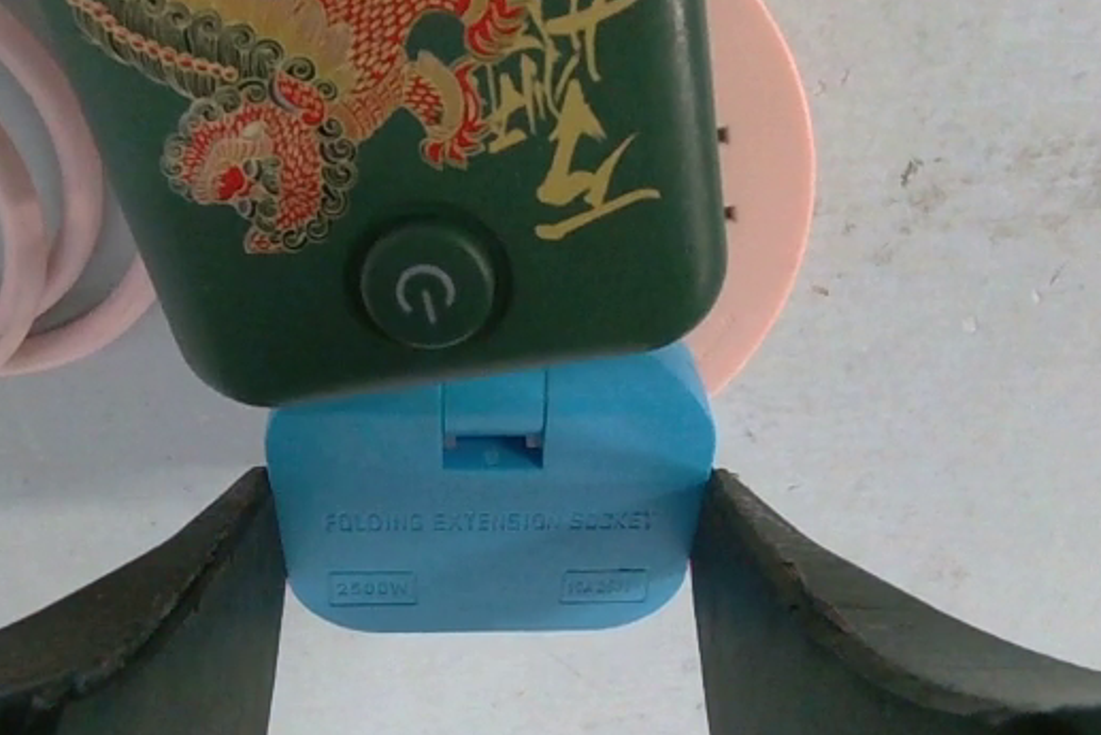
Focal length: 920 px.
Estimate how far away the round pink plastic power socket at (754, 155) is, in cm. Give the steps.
Physical size ≈ 5.8 cm
Opposite edges: (746, 362), (761, 0)
Size in the image = sqrt((761 - 746)^2 + (362 - 0)^2) = 362 px
Depth = focal length * physical size / size in the image = 920 * 5.8 / 362 = 14.7 cm
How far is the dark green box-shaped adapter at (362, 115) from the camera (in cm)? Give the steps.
Physical size ≈ 5.5 cm
Opposite edges: (98, 139), (707, 85)
Size in the image = sqrt((707 - 98)^2 + (139 - 85)^2) = 611 px
Depth = focal length * physical size / size in the image = 920 * 5.5 / 611 = 8.3 cm
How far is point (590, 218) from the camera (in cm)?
8.4
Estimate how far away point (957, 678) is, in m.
0.065
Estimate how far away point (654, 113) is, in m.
0.079
